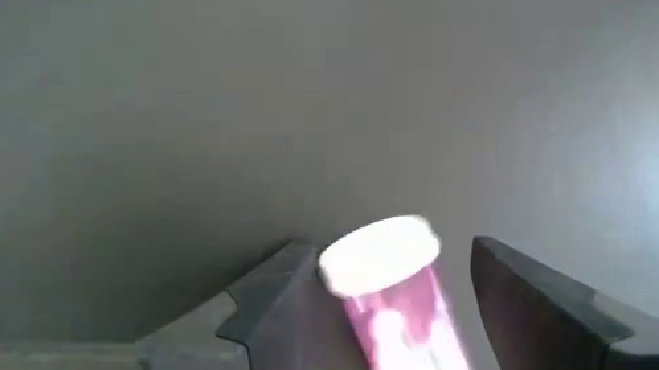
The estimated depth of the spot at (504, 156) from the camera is 13.9 cm.
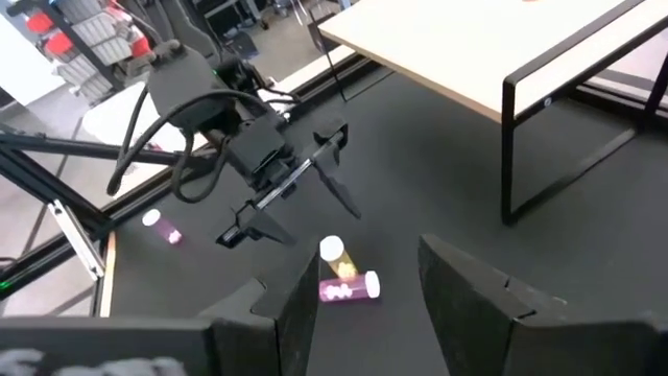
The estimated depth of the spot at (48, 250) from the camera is 64.2 cm.
